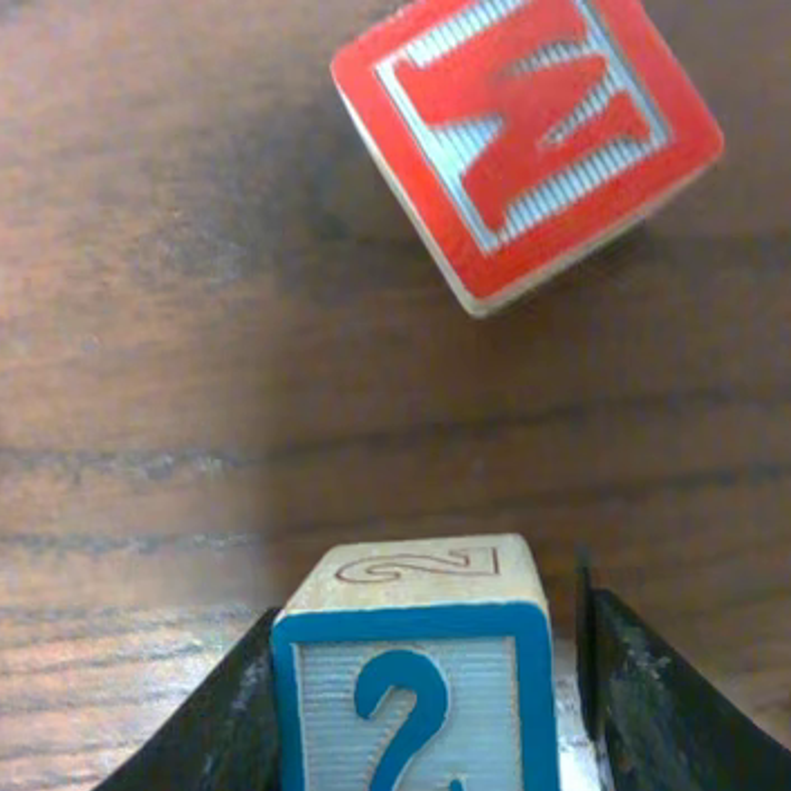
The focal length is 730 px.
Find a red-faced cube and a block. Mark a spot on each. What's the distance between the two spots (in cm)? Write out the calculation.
Red-faced cube: pixel (532, 115), depth ≈ 7.5 cm
Block: pixel (413, 653), depth ≈ 7.5 cm
Offset in the image plane ≈ 5.7 cm
Depth offset = 7.5 − 7.5 = 0.0 cm
Total distance = √(offset in the image plane² + depth offset²) = √(5.7² + 0.0²) = 5.7 cm
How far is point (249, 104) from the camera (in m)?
0.107
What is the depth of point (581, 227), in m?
0.076
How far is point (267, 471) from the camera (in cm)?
10.9
